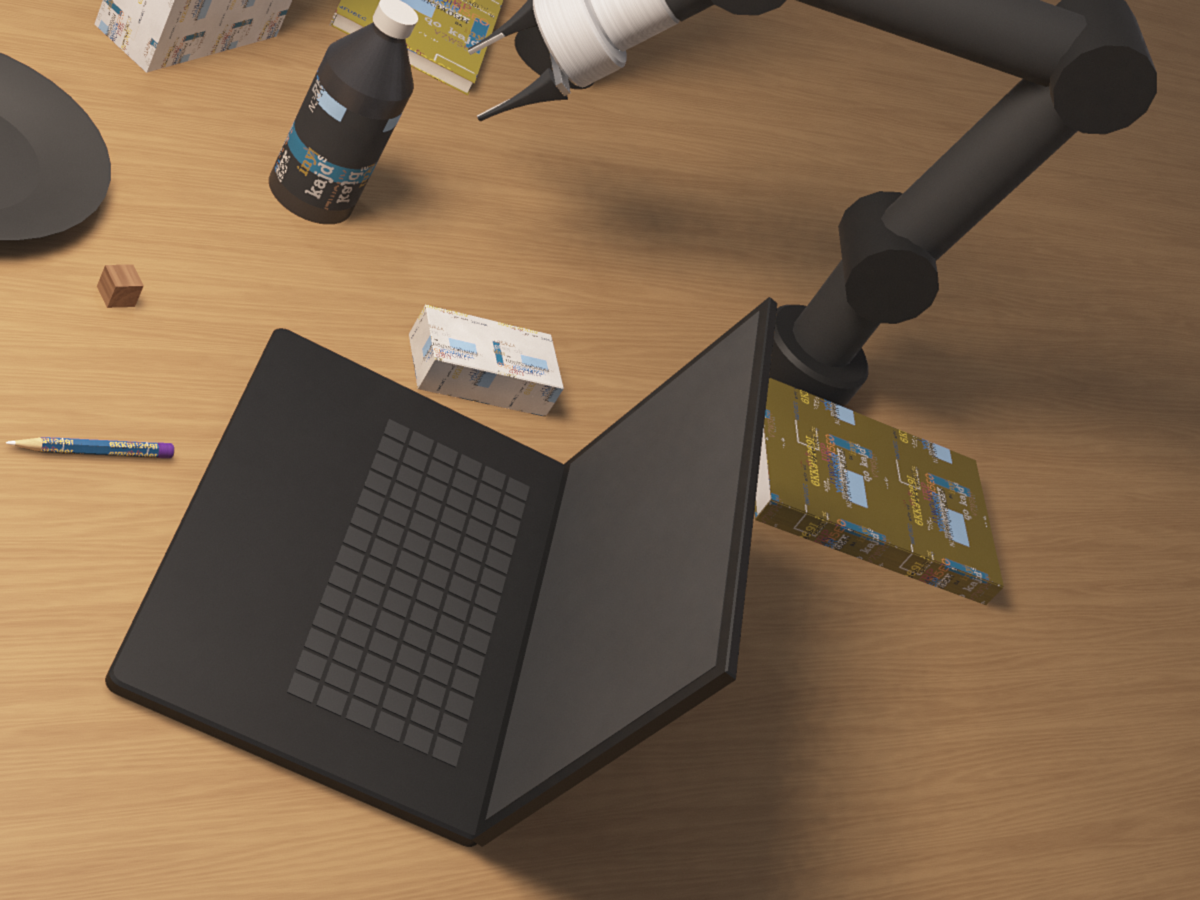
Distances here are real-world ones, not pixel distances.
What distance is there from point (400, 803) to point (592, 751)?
0.126 meters

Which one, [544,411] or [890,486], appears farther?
[890,486]

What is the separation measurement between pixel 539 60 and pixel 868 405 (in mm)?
455

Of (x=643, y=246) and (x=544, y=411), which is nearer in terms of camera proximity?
(x=544, y=411)

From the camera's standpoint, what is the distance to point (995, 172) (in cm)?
139.8

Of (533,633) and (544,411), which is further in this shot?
(544,411)

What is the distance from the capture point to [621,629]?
1065 millimetres

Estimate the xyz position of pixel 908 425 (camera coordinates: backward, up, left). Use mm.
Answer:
(-1595, 22, -274)

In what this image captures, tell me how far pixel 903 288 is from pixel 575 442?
310mm

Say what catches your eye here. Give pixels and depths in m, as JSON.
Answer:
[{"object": "laptop", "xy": [454, 584], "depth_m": 1.181}, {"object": "book", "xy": [875, 494], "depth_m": 1.455}]

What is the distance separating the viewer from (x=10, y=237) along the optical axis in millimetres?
1193

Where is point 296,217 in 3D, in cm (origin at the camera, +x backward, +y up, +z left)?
(-138.6, 17.9, 23.4)

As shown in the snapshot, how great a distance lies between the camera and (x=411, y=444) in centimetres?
125.3

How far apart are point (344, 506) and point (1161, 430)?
0.967 metres

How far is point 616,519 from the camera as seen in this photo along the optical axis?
1.175m

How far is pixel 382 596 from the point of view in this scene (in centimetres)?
114.6

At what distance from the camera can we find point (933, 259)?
1.456 metres

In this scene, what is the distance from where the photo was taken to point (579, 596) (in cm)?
114.5
